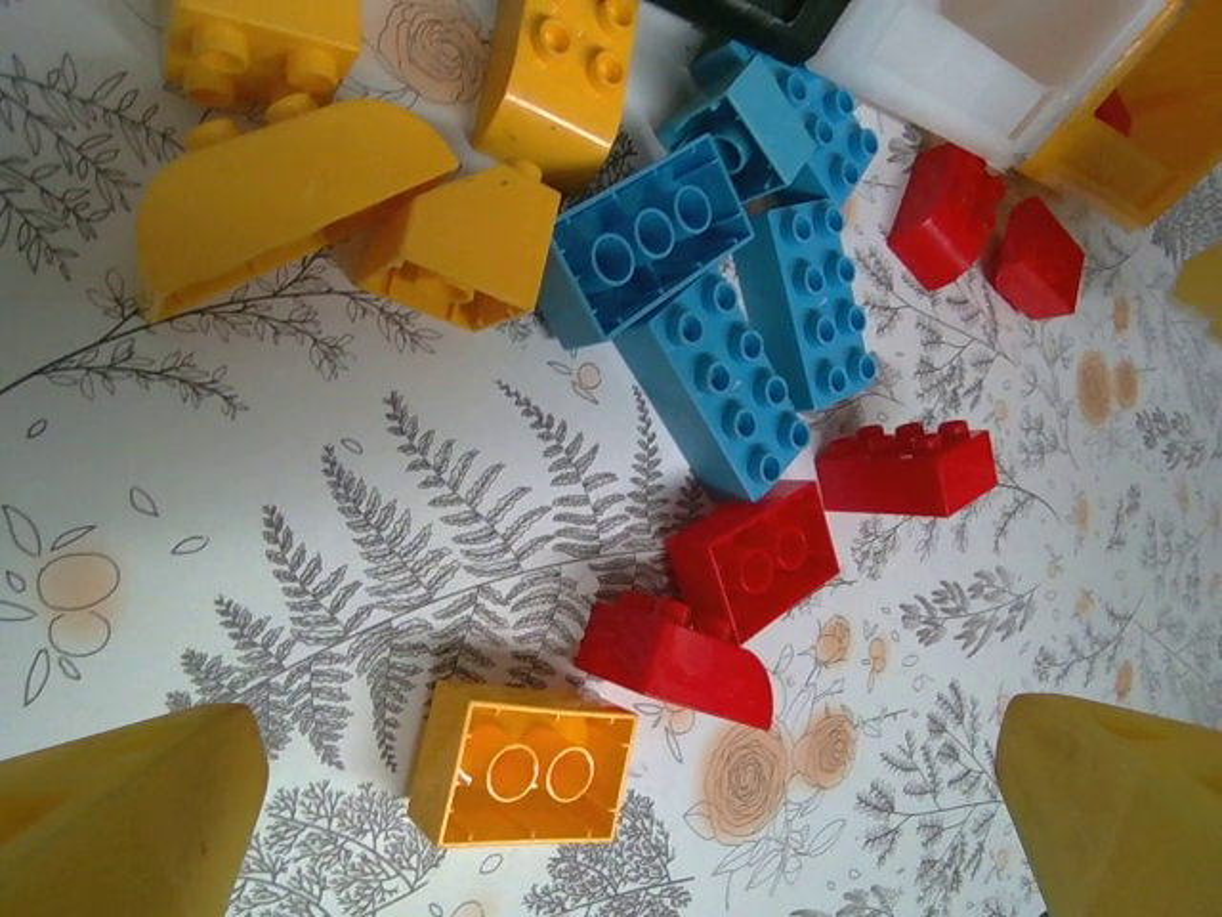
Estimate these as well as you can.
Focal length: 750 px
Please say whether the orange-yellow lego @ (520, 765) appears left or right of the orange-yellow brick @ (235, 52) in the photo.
Right
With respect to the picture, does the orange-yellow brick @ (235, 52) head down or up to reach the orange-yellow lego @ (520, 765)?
Down
